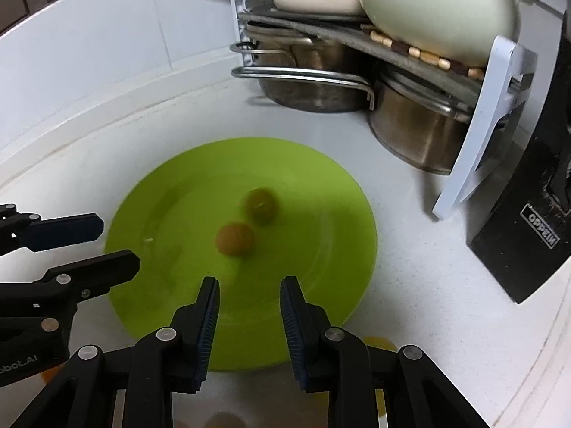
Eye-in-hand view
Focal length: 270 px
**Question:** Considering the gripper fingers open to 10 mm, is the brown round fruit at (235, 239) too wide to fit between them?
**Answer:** yes

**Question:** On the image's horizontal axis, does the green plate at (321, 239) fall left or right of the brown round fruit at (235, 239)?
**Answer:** right

